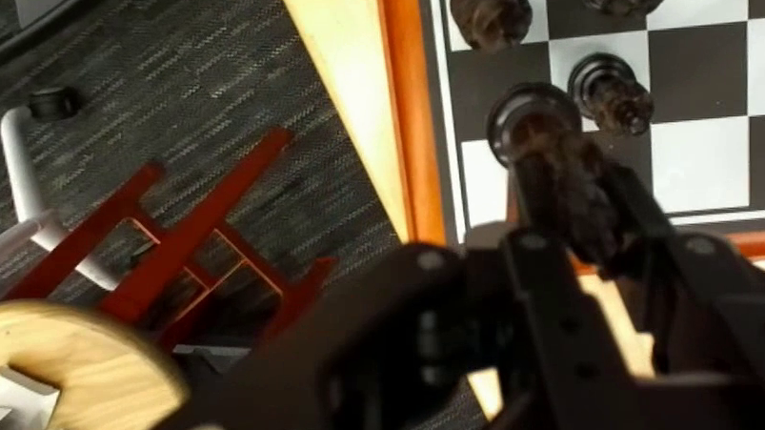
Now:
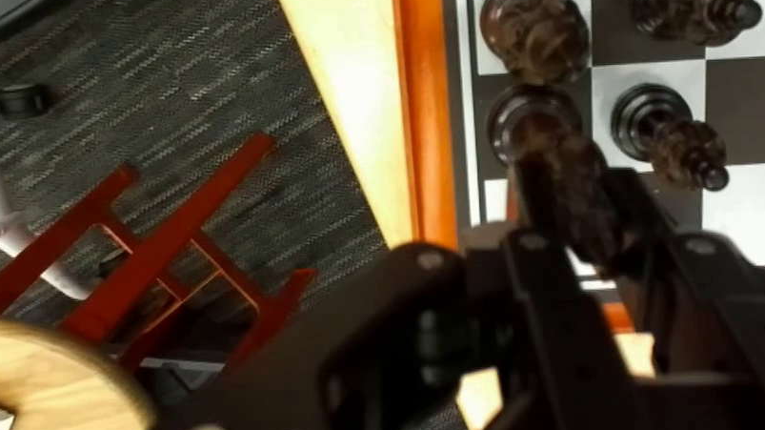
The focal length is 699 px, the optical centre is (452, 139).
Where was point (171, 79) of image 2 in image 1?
[192, 78]
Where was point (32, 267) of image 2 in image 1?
[67, 261]
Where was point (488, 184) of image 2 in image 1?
[464, 146]
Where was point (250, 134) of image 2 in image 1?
[268, 129]
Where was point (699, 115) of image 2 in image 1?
[643, 79]
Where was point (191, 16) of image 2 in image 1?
[208, 17]
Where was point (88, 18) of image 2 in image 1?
[111, 23]
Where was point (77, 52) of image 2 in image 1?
[102, 56]
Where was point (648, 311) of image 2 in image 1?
on the gripper
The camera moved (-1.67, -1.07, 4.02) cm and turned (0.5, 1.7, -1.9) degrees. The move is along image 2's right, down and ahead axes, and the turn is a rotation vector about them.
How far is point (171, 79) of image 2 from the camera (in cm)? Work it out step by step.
Match in image 1: (192, 78)
Lens distortion: small
With the camera's turn undone = (192, 78) rotated by (-0.5, -1.7, 1.9) degrees = (170, 74)
Disparity in y = 74 − 79 = -5 px, too small to triangulate
Depth ≈ 130.0 cm
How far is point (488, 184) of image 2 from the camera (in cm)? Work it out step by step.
Match in image 1: (464, 146)
Lens distortion: small
With the camera's turn undone = (464, 146) rotated by (-0.5, -1.7, 1.9) degrees = (443, 152)
Disparity in x = 443 − 488 = -45 px
Pixels from centre = 443 − 452 = -9 px
Depth = (focal length × move right − pixels from centre × move ahead) ÷ disparity = (699 × (-1.67) − (-9) × 4.02) ÷ (-45) = (-1167.33 − (-36.18)) ÷ (-45) = -1131.15 ÷ (-45) = 25.1 cm
